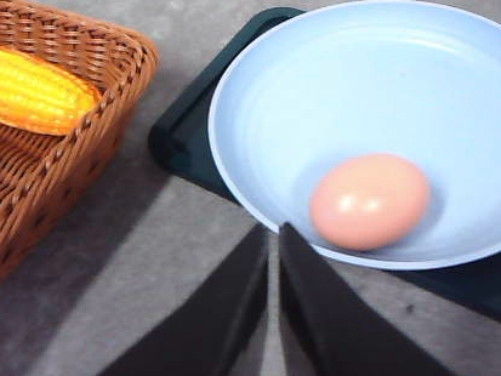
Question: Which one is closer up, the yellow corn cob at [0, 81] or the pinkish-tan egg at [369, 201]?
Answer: the pinkish-tan egg

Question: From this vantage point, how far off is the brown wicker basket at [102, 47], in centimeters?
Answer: The brown wicker basket at [102, 47] sits about 33.4 centimeters away.

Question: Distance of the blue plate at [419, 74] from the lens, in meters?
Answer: It's roughly 0.348 meters from the lens.

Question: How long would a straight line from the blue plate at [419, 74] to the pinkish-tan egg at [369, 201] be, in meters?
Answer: I get 0.129 meters.

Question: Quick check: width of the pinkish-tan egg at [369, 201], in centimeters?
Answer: Best guess: 5.8 centimeters.

